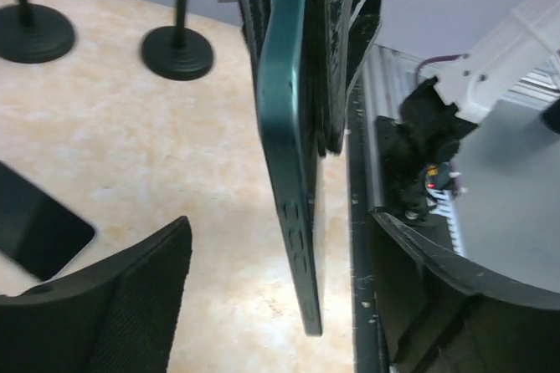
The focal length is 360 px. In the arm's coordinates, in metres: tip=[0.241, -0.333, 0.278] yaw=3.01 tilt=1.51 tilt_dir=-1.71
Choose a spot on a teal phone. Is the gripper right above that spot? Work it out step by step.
Teal phone: at (286, 116)
Where the gripper would land: (283, 222)
Offset right in the picture ≈ -0.018 m
Offset up in the picture ≈ -0.025 m (measured in the arm's xy plane; from this camera angle, the point appears above the landing spot)
Picture right, in the arm's axes = (cos(yaw), sin(yaw)) = (cos(3.01), sin(3.01)) = (-0.991, 0.131)
Picture up, in the arm's axes = (-sin(yaw), cos(yaw)) = (-0.131, -0.991)
Move = offset right × picture right + offset up × picture up = -0.018 × (-0.991, 0.131) + (-0.025) × (-0.131, -0.991) = (0.021, 0.022) m
Goal = tip + move = (0.241, -0.333) + (0.021, 0.022) = (0.262, -0.311) m
Length of the move = √(0.021² + 0.022²) = 0.030 m
Lined up (within 0.02 m)? 0.030 ≥ 0.02, so no
